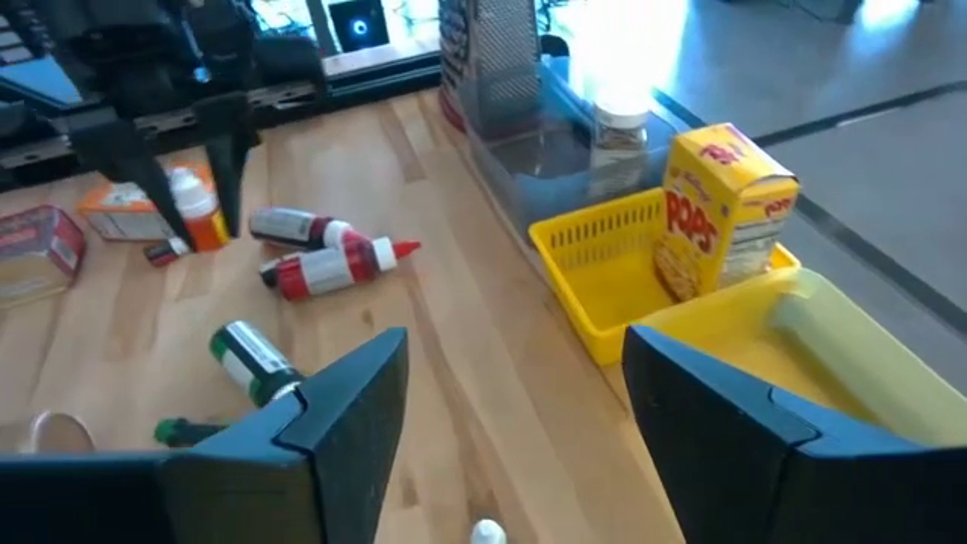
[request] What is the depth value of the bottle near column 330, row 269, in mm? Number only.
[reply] 399
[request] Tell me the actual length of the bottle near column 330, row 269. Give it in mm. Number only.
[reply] 118
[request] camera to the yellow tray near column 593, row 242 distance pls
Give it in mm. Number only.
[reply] 394
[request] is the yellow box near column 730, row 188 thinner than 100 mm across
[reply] Yes.
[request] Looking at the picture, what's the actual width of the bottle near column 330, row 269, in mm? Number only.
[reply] 30
